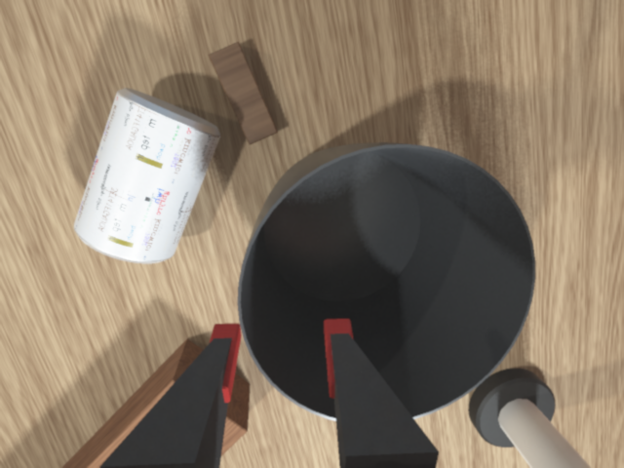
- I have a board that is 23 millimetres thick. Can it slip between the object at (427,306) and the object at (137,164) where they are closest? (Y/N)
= Y
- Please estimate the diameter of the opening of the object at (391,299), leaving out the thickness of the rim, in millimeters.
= 168
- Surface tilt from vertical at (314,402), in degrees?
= 2
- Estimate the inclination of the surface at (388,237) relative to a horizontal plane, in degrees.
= 0
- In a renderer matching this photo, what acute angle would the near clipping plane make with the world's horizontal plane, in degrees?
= 18
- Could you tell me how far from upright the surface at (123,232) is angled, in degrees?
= 84
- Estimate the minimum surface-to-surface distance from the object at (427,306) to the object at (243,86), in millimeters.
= 28
